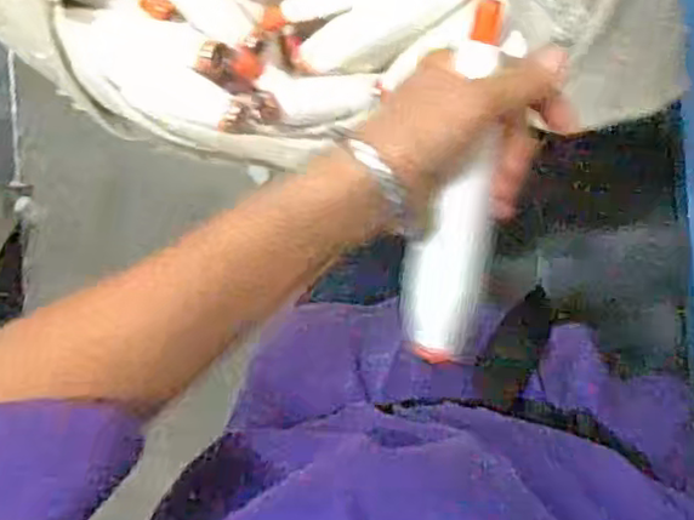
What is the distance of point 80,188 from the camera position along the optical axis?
5.224ft

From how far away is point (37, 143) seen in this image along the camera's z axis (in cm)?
153.3

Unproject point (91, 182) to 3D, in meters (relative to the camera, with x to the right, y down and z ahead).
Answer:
(-0.461, -0.161, 1.599)

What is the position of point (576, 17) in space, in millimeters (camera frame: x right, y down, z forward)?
(176, -186, 545)

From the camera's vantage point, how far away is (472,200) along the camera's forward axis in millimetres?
387

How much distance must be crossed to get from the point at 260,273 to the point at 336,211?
0.151ft

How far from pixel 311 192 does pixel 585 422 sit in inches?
7.78

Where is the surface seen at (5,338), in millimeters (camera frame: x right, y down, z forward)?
(-140, 30, 384)

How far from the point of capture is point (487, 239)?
400mm

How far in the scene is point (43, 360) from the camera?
0.38 metres

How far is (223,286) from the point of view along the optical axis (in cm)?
37.8

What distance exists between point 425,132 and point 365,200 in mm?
41

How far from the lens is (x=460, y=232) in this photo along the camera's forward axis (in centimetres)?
39.8

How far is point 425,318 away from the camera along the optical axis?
16.86 inches

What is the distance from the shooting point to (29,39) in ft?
2.07

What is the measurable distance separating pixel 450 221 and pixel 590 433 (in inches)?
5.42
